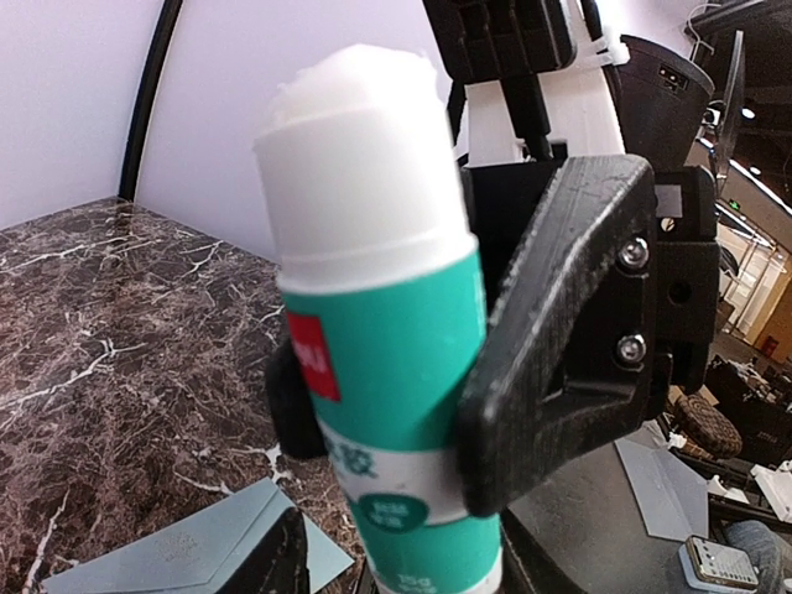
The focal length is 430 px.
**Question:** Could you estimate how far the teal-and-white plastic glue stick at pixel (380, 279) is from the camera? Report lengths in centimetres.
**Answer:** 4.6

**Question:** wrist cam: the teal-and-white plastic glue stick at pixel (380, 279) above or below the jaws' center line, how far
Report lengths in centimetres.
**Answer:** 7.0 up

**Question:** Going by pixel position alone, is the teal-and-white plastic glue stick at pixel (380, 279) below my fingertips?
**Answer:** no

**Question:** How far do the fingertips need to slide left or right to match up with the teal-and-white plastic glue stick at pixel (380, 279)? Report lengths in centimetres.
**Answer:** 0.3 to the left

